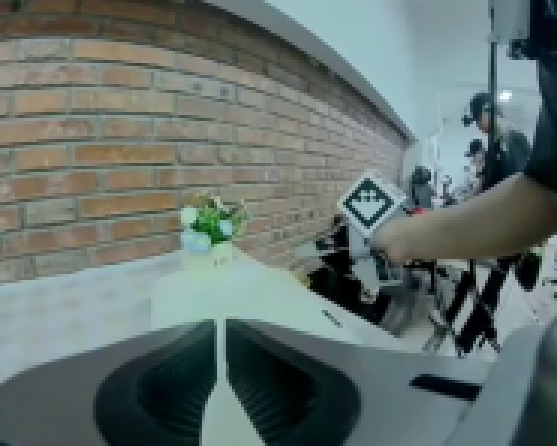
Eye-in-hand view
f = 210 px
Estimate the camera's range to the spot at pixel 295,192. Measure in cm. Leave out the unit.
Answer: 86.1
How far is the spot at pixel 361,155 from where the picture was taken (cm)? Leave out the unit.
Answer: 131.9
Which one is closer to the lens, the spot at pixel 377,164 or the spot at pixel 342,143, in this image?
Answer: spot at pixel 342,143
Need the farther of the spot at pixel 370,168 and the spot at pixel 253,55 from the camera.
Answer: spot at pixel 370,168
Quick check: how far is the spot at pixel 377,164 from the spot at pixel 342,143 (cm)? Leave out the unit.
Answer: 65.4
